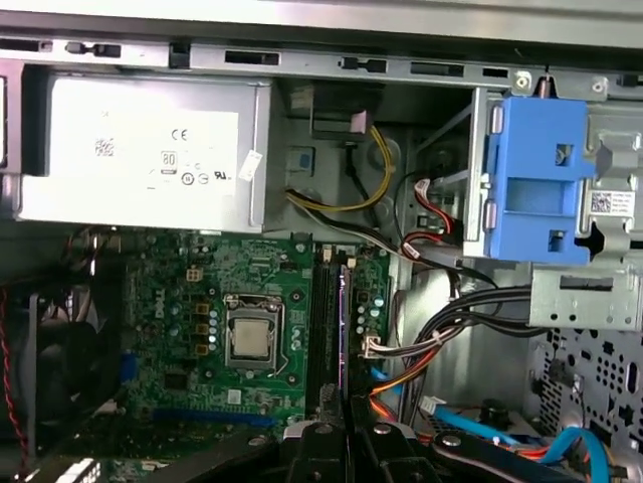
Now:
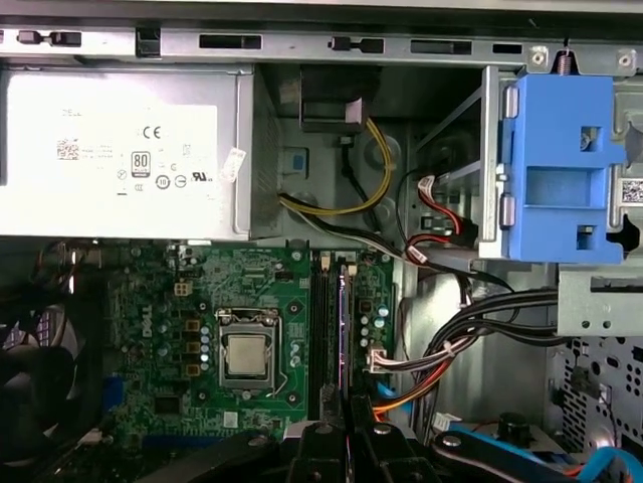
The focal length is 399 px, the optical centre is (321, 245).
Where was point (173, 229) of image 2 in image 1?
[195, 221]
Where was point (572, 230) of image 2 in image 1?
[545, 235]
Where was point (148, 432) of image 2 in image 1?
[157, 405]
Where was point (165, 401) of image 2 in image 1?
[174, 378]
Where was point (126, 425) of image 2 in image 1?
[137, 398]
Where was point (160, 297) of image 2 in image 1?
[172, 282]
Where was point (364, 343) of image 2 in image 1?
[360, 330]
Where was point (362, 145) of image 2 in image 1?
[365, 146]
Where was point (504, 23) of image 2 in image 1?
[493, 50]
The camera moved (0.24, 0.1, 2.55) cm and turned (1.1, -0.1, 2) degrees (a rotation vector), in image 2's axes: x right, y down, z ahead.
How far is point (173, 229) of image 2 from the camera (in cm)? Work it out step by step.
In image 1: (195, 221)
Lens distortion: small
Corrected for the turn = (195, 221) rotated by (-1.1, 0.1, -2) degrees = (195, 233)
Shift in x = 195 - 173 = 22 px
Pixels from centre = 195 - 321 = -126 px
Depth = (focal length * move right - pixels from centre * move ahead) / shift = (399 * 0.24 - (-126) * 2.55) / 22 = (95.76 - (-321.3)) / 22 = 417.06 / 22 = 19.0 cm
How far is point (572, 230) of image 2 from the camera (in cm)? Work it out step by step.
In image 1: (545, 235)
Lens distortion: small
Corrected for the turn = (545, 235) rotated by (-1.1, 0.1, -2) degrees = (545, 235)
Shift in x = 545 - 572 = -27 px
Pixels from centre = 545 - 321 = 224 px
Depth = (focal length * move right - pixels from centre * move ahead) / shift = (399 * 0.24 - 224 * 2.55) / (-27) = (95.76 - 571.2) / (-27) = -475.44 / (-27) = 17.6 cm
